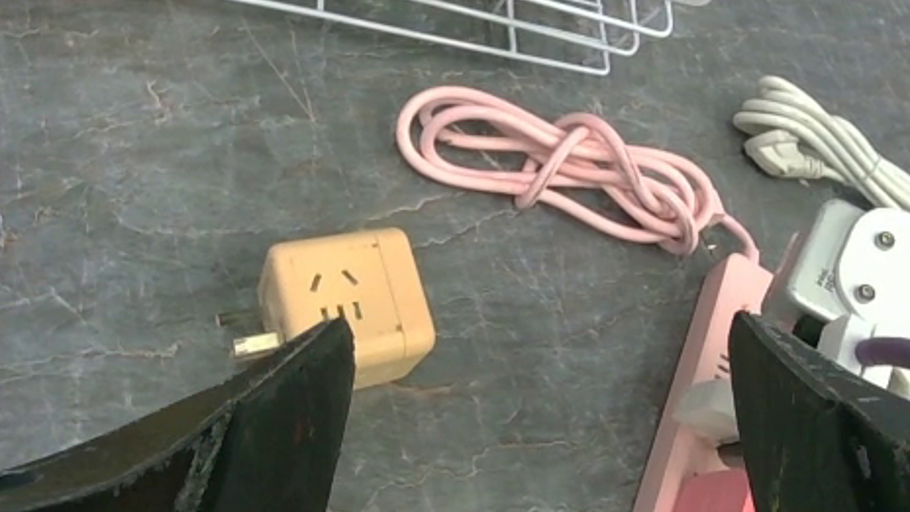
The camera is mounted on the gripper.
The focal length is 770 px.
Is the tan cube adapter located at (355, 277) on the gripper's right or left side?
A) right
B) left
B
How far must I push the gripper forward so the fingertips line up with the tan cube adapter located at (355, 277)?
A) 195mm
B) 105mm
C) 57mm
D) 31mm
B
